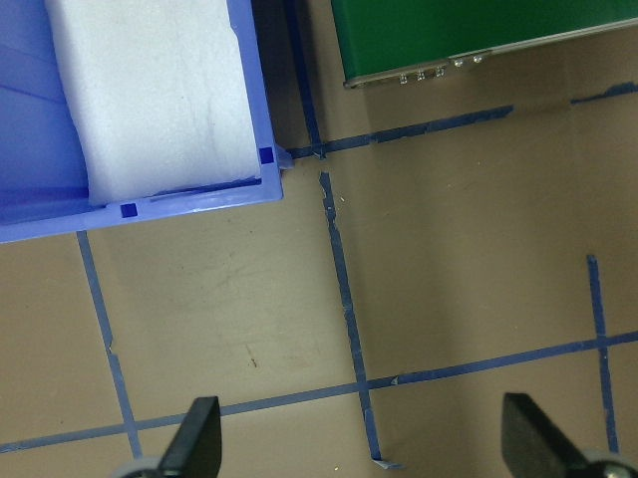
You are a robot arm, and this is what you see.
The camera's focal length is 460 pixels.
How far left/right must the TCP travel to sit in line with the white foam sheet at pixel (152, 72)?
[A] 6.3 in left
[B] 6.3 in right
Answer: A
Determine, in the wrist camera frame, whether the TCP must shift up or down to point straight at the white foam sheet at pixel (152, 72).
[A] up
[B] down
Answer: A
Is the white foam sheet at pixel (152, 72) still farther away than 8 in along the line the tool tip is pointing?
[A] Yes
[B] No
Answer: A
